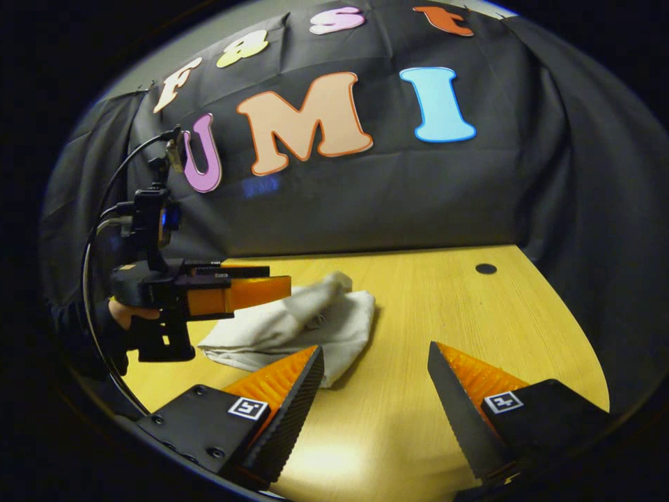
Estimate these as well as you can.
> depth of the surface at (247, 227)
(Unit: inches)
31
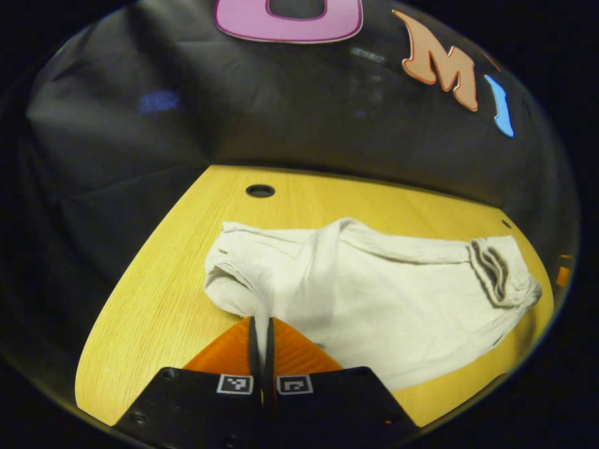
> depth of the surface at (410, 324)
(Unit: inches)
6
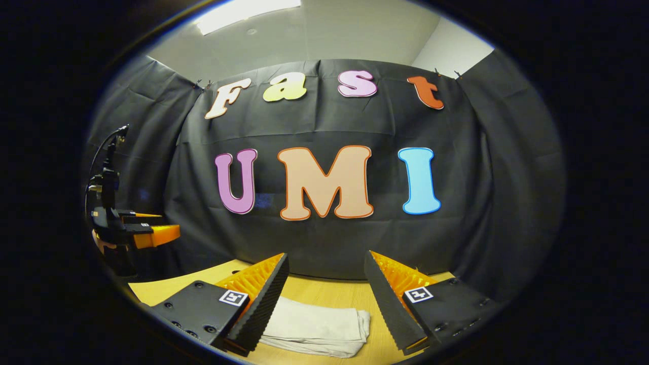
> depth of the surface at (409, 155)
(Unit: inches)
24
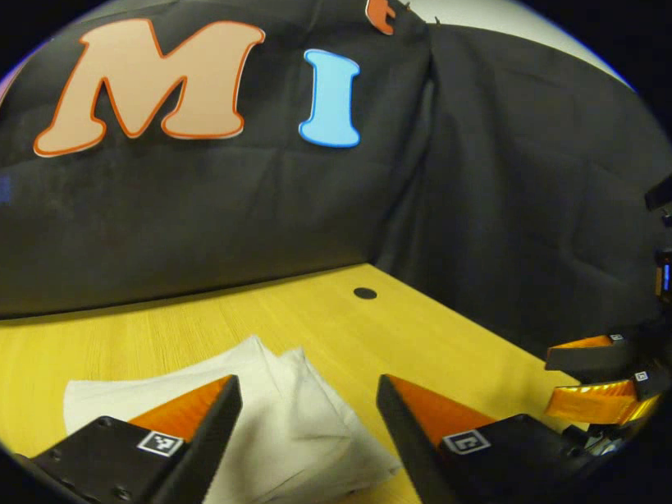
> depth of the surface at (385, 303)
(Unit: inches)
22
